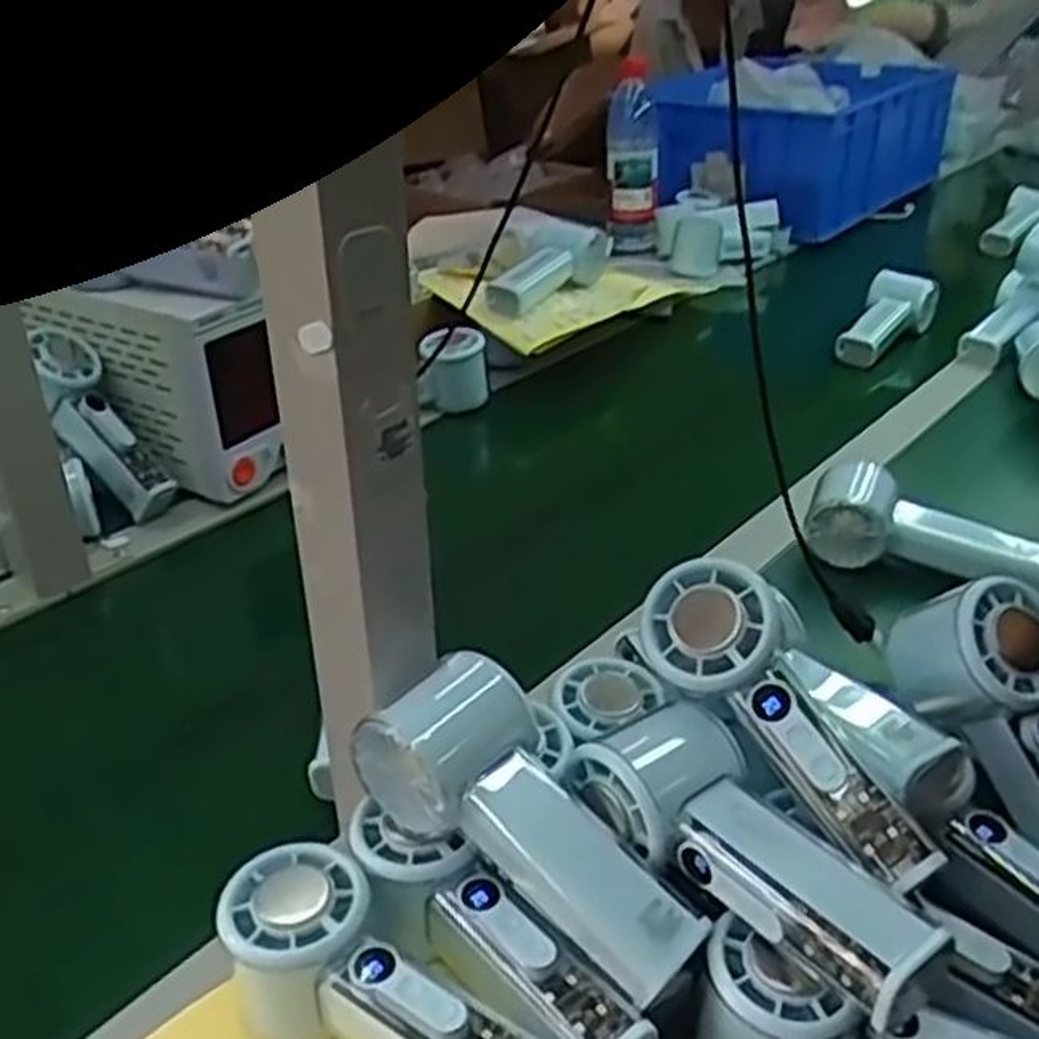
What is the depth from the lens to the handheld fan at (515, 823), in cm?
41.6
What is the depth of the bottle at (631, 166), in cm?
128.4
